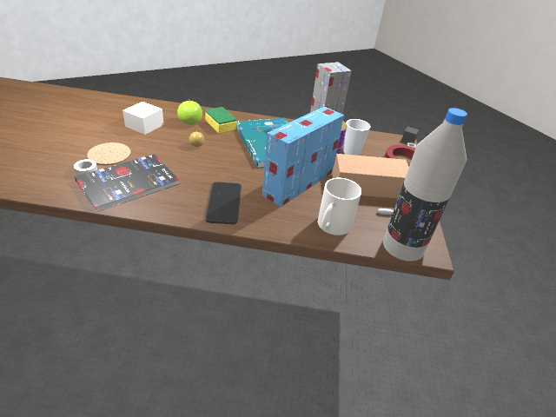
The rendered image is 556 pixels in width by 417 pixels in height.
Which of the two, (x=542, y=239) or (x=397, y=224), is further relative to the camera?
(x=542, y=239)

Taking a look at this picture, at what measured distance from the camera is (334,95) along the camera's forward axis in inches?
43.45

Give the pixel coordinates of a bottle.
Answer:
[426,188]

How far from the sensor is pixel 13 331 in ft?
4.612

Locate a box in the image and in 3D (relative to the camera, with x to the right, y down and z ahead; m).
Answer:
(301,155), at (0.051, -0.118, 0.876)

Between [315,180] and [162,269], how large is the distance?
0.961 metres

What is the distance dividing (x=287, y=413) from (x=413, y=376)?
0.475 metres

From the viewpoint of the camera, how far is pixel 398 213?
78.1cm

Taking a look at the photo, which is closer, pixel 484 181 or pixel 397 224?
pixel 397 224

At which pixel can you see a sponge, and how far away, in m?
(221, 120), 1.147 m

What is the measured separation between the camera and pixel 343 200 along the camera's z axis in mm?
802

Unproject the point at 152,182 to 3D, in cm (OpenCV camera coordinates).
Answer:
(-29.2, -6.2, 92.7)

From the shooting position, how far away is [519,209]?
7.427 feet

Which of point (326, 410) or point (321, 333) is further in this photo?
point (321, 333)

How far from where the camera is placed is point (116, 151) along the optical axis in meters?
1.029

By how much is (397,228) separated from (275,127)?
0.540 meters

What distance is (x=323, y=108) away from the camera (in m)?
0.962

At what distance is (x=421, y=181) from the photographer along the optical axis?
70.9 centimetres

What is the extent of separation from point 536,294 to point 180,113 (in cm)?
169.4

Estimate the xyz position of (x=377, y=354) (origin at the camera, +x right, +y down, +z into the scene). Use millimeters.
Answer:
(366, 536, 1467)
